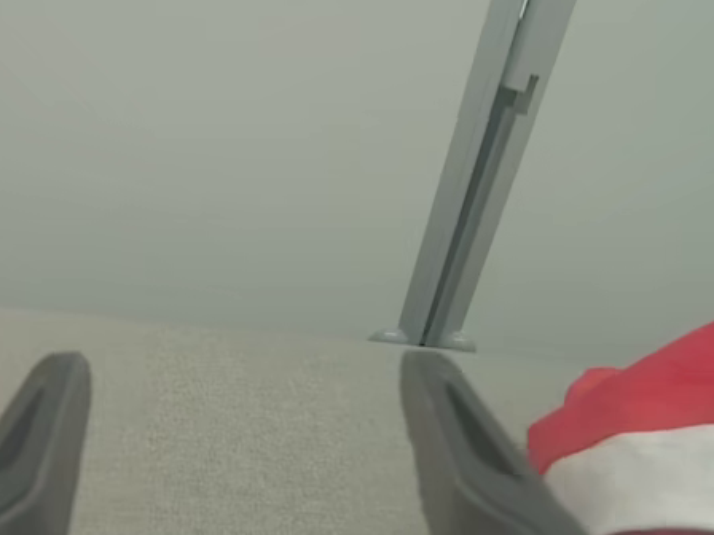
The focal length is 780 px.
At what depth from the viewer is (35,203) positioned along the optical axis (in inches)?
25.22

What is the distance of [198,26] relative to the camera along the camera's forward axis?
0.615 m

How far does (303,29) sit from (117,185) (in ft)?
0.667

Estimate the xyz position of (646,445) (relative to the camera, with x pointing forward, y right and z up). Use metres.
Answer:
(0.257, 0.089, -0.055)

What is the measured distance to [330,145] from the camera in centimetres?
68.3

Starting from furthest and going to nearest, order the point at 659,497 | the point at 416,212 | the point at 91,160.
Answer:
the point at 416,212
the point at 91,160
the point at 659,497

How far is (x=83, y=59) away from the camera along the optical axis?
0.603m

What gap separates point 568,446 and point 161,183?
0.467 meters

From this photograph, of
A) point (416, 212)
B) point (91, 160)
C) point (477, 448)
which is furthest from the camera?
point (416, 212)

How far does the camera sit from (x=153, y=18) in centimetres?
60.3

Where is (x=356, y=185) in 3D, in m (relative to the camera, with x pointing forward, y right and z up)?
(0.705, -0.002, 0.073)

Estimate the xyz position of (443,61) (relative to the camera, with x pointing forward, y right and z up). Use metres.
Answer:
(0.676, 0.071, 0.174)

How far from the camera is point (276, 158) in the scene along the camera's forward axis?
67.6cm

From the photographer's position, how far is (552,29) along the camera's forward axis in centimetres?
69.4

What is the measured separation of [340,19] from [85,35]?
0.205 metres

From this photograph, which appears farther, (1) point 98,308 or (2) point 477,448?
(1) point 98,308

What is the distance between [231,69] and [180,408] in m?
0.363

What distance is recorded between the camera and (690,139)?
2.483 ft

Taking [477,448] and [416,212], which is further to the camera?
[416,212]

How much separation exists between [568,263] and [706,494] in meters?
0.558

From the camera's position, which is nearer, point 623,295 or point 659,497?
point 659,497

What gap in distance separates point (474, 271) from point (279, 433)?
1.481 feet

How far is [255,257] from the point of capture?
710mm
